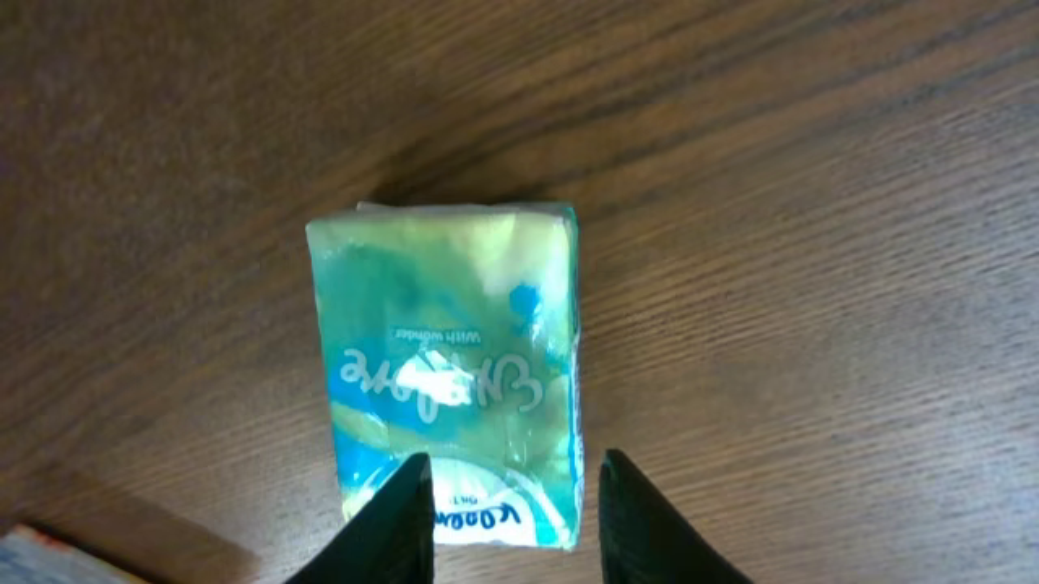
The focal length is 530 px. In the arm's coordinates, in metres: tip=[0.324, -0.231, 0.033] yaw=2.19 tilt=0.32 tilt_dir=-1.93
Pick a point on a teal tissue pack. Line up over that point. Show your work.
Teal tissue pack: at (445, 281)
Going straight down, the gripper lands at: (524, 453)
Offset right in the image ≈ -0.016 m
Offset up in the image ≈ 0.034 m
Image right, in the arm's axes = (cos(yaw), sin(yaw)) = (cos(2.19), sin(2.19)) = (-0.580, 0.814)
Image up, in the arm's axes = (-sin(yaw), cos(yaw)) = (-0.814, -0.580)
Move = offset right · image right + offset up · image up = -0.016 · (-0.580, 0.814) + 0.034 · (-0.814, -0.580) = (-0.018, -0.033) m
Goal = tip + move = (0.324, -0.231) + (-0.018, -0.033) = (0.306, -0.264) m
Distance to move = √((-0.018)² + (-0.033)²) = 0.038 m
Lined up before the move (within 0.02 m)? 0.038 ≥ 0.02, so no
